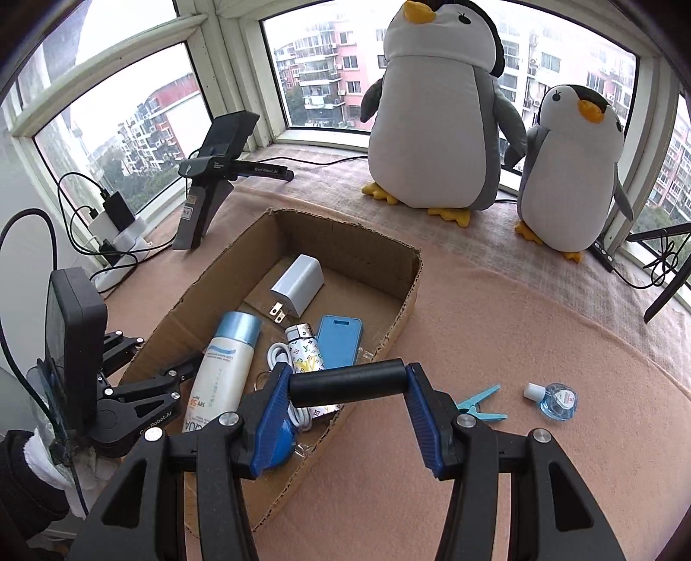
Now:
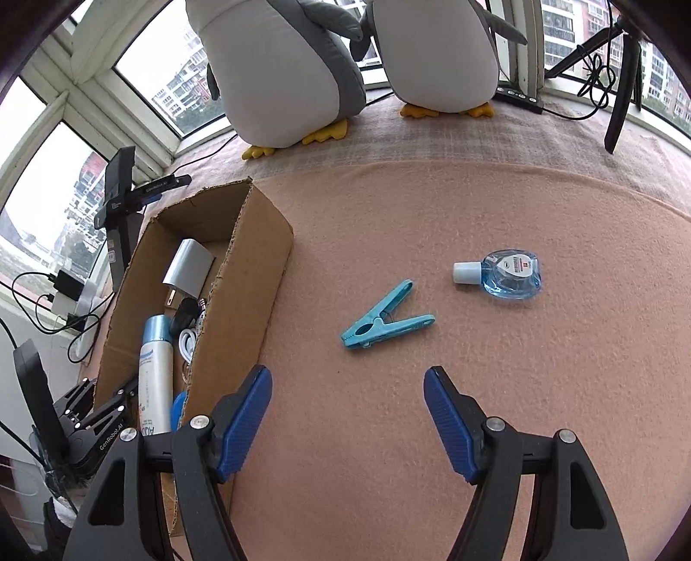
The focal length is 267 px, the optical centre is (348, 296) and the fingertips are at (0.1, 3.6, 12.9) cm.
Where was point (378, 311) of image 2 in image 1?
[474, 401]
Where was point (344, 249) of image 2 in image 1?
[454, 338]
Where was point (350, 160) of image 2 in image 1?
[469, 255]
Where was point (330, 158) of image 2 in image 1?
[451, 242]
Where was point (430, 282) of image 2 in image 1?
[508, 389]
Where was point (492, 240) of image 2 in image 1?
[553, 372]
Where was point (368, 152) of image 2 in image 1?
[484, 254]
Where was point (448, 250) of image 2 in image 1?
[525, 370]
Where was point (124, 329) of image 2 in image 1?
[194, 308]
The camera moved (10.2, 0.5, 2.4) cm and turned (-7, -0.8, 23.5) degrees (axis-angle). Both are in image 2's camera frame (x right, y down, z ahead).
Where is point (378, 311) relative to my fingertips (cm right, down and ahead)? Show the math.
In image 1: (474, 401)
Lens distortion: too large to triangulate
Depth ≈ 16.4 cm
Right of the camera = (x - centre x) · depth / focal length = (378 - 348) · 16.4 / 267 = 1.8 cm
Down from the camera = (y - centre y) · depth / focal length = (311 - 296) · 16.4 / 267 = 0.9 cm
Offset = (right, down, depth) - fingertips = (1.8, 0.9, 16.4) - (0.1, 3.6, 12.9) = (1.7, -2.7, 3.5) cm
Between the fingers? no
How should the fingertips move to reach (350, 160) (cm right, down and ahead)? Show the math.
In image 1: (469, 255)
Lens distortion: too large to triangulate
Depth ≈ 24.2 cm
Right of the camera ≈ 0.3 cm
Down from the camera ≈ -13.5 cm
Offset = (right, down, depth) - fingertips = (0.3, -13.5, 24.2) - (0.1, 3.6, 12.9) = (0.2, -17.1, 11.3) cm
Between the fingers? no
